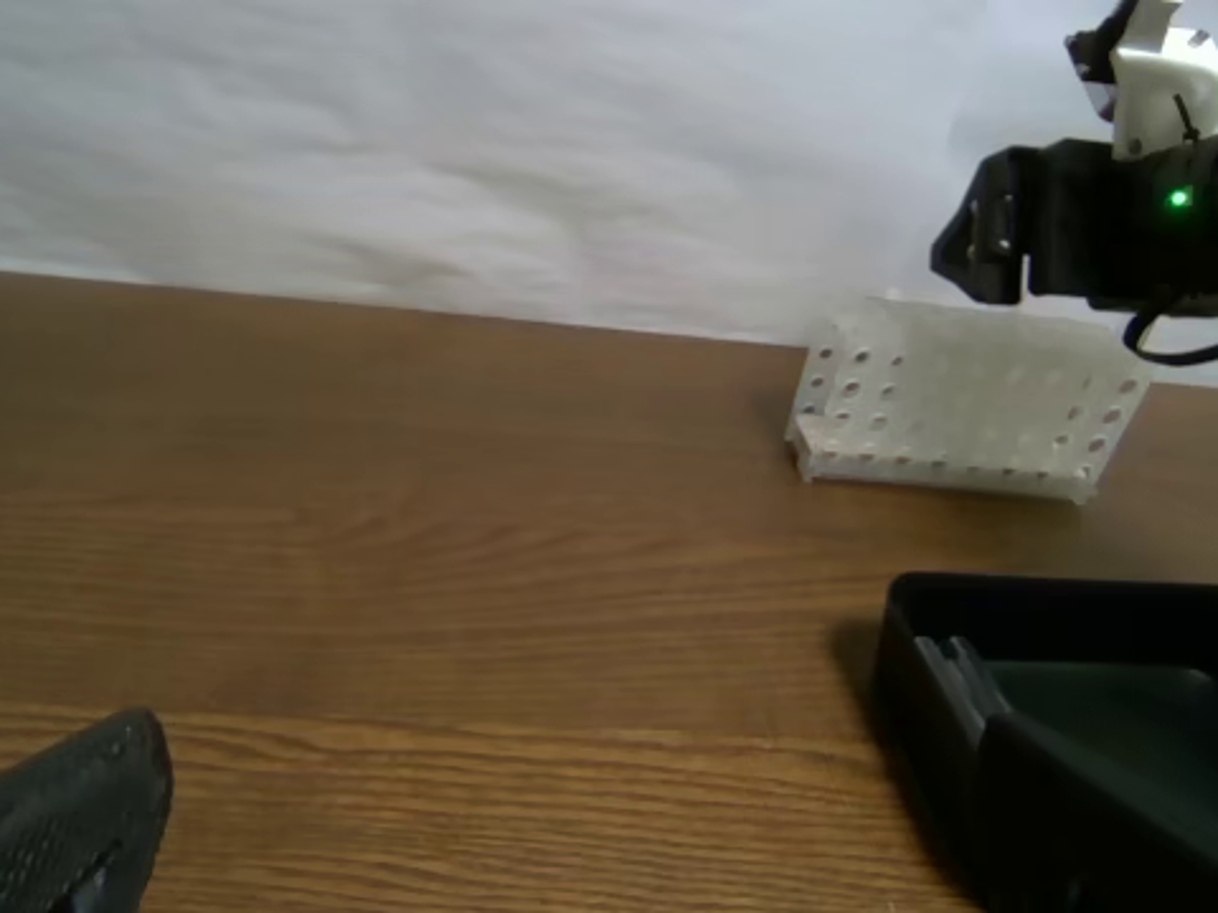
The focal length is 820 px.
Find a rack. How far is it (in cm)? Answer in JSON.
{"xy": [965, 409], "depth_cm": 46.6}
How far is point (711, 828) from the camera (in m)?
0.276
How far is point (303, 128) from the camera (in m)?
0.549
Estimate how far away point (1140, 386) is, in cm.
45.6
